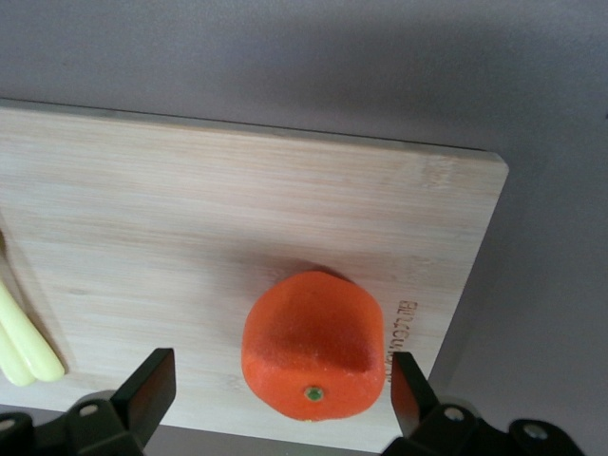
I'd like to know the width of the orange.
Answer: Around 6.7cm, I'd say.
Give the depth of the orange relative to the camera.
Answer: It's about 15.8cm away.
